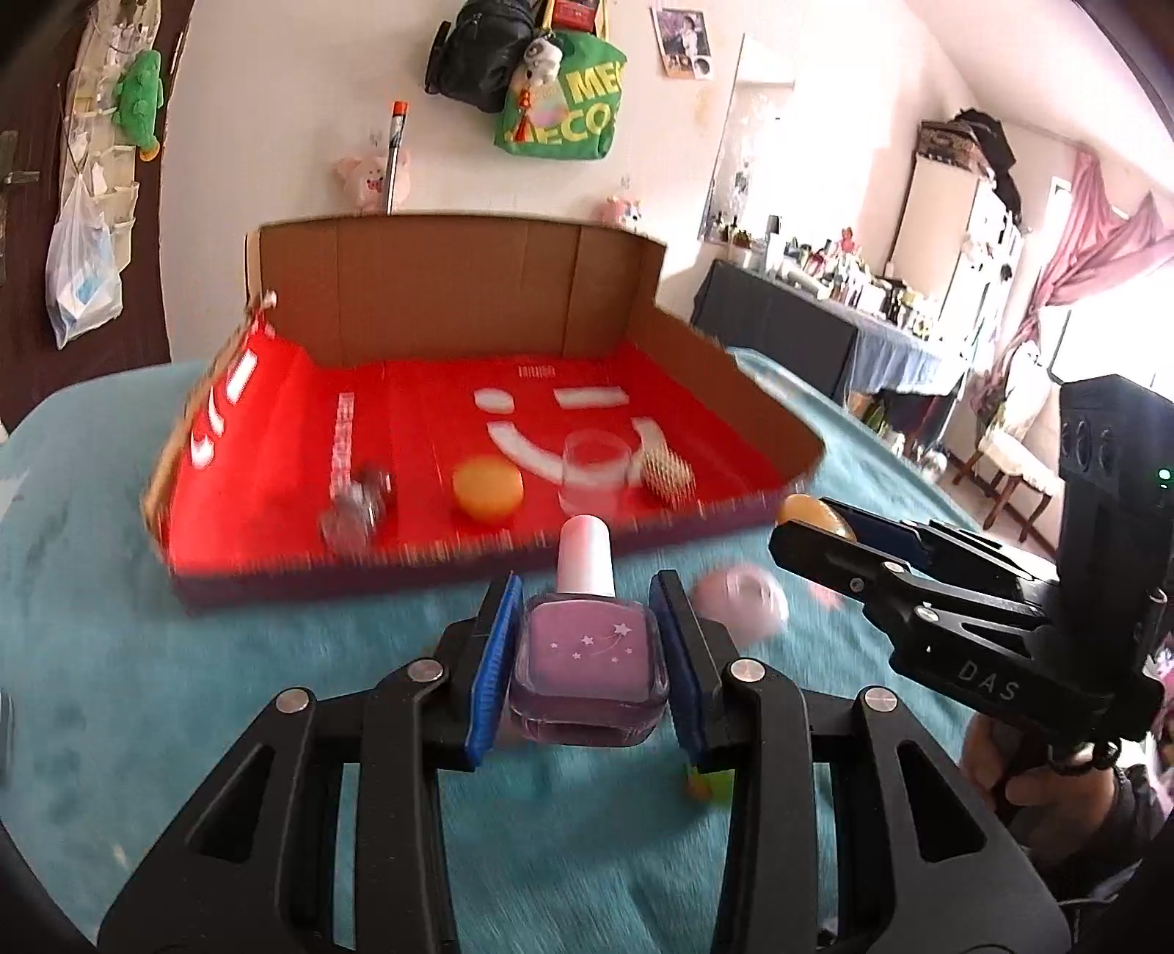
Query: With a gradient filter shading the lower part of the frame, which of the orange disc or the purple nail polish bottle @ x=588, y=661 receives heavier shading?
Result: The purple nail polish bottle
Query: Imagine walking toward the camera from a point far beyond both objects along its line of sight. Which would you reach second, the purple nail polish bottle @ x=588, y=661 or the orange disc?
Result: The purple nail polish bottle
Query: With a gradient filter shading the lower part of the frame, which of the purple nail polish bottle @ x=588, y=661 or the orange disc receives heavier shading?
Result: The purple nail polish bottle
